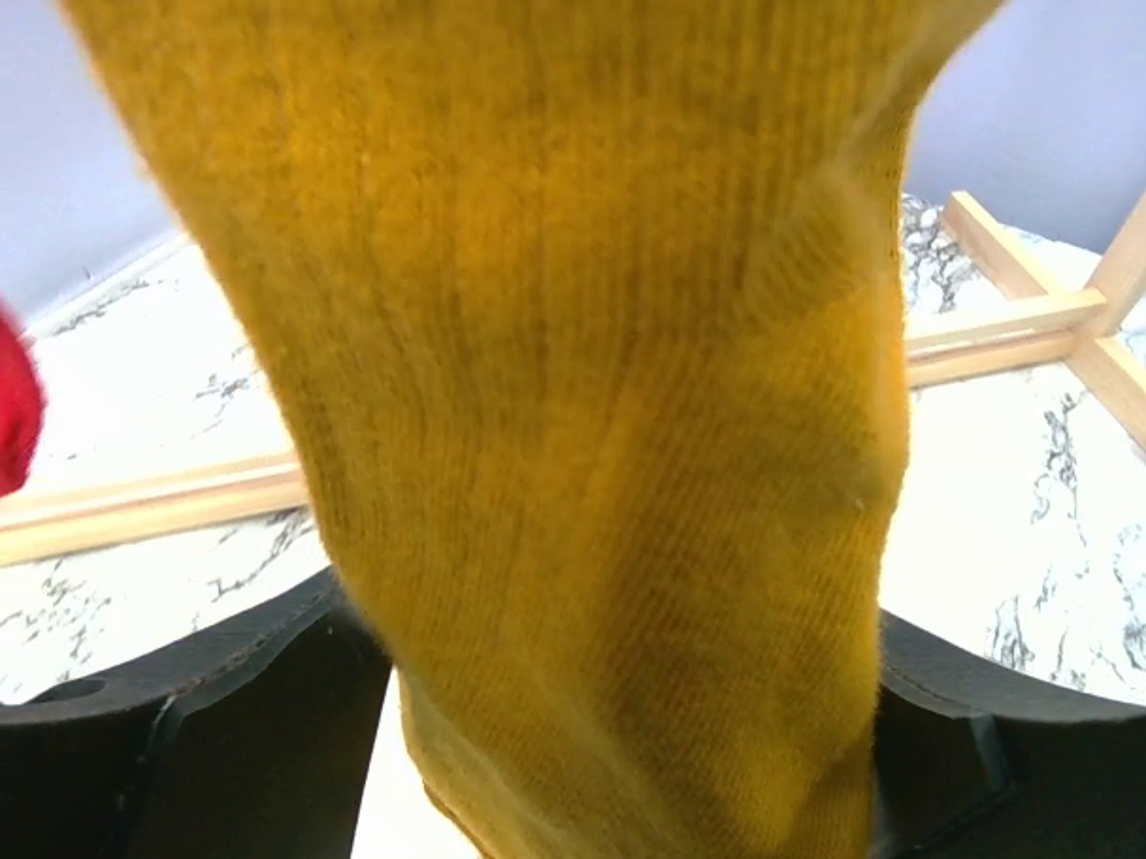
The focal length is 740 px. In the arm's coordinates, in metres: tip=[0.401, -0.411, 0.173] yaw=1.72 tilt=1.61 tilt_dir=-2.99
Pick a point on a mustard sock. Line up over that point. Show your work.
Mustard sock: pixel (551, 255)
Spot straight below the gripper: (578, 801)
Offset right in the image ~ 0.000 m
Offset up in the image ~ -0.040 m (measured in the arm's xy plane; from this camera angle, the point appears above the landing spot)
Image right, in the arm's axes = (cos(yaw), sin(yaw)) = (cos(1.72), sin(1.72)) = (-0.149, 0.989)
Image up, in the arm's axes = (-sin(yaw), cos(yaw)) = (-0.989, -0.149)
Move = offset right * image right + offset up * image up = 0.000 * (-0.149, 0.989) + (-0.040) * (-0.989, -0.149) = (0.040, 0.006) m
Target = tip + move = (0.401, -0.411) + (0.040, 0.006) = (0.441, -0.405) m
Distance to move = sqrt(0.040**2 + 0.006**2) = 0.040 m
Lined up already (within 0.02 m)? 0.040 >= 0.02, so no
